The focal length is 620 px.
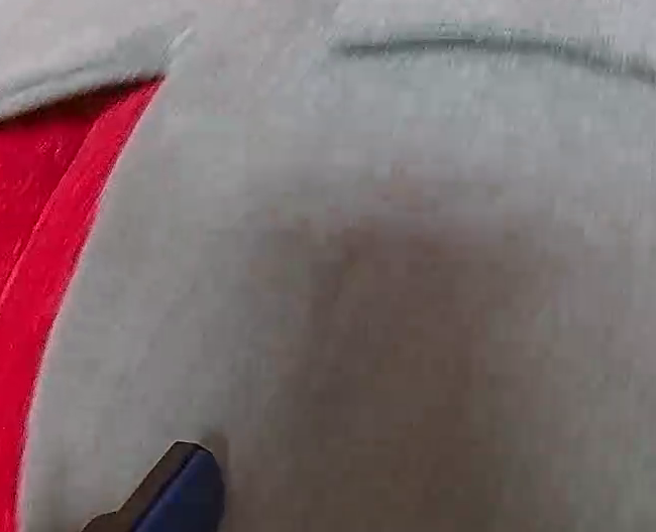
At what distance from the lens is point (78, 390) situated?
13.1 cm

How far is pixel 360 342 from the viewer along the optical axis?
0.413ft

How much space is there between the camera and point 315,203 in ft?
0.475

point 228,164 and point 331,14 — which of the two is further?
point 331,14

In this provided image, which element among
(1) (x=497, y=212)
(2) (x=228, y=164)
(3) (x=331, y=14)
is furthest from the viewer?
(3) (x=331, y=14)

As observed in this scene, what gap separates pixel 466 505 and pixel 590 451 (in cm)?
2.6

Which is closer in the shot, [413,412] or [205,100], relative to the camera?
[413,412]

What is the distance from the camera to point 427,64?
0.163m

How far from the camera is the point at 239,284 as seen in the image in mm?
138

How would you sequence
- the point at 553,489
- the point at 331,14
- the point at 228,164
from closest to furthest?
the point at 553,489 < the point at 228,164 < the point at 331,14

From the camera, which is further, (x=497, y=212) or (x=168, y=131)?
(x=168, y=131)

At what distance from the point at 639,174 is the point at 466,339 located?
0.059 metres

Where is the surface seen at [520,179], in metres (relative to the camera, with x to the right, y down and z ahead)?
(0.044, -0.020, 0.138)

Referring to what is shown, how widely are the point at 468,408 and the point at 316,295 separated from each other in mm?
40

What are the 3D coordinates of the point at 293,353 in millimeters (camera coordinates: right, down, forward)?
(-7, 18, 128)

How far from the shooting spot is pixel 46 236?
18.9cm

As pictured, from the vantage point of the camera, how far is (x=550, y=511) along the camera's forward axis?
4.02 inches

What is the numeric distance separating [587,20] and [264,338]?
125 mm

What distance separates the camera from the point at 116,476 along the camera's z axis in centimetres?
12.2

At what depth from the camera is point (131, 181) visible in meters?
0.156

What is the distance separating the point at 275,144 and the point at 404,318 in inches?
2.32

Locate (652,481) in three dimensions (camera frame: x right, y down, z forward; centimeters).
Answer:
(5.9, 4.1, 10.0)

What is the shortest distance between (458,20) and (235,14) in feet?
0.256
